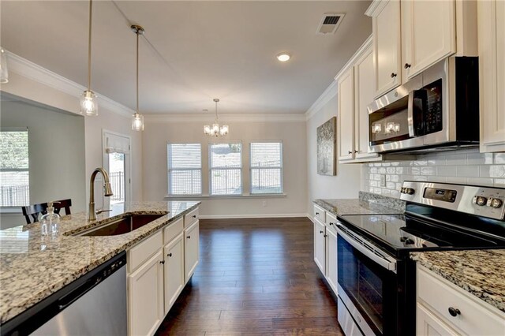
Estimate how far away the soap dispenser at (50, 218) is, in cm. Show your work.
Edges: (50, 202), (50, 236)
Physical size: about 22.2 cm
Apparent size = 236 - 202 = 34 px
Focal length: about 230 px
Depth = focal length * physical size / apparent size = 230 * 22.2 / 34 = 150.2 cm
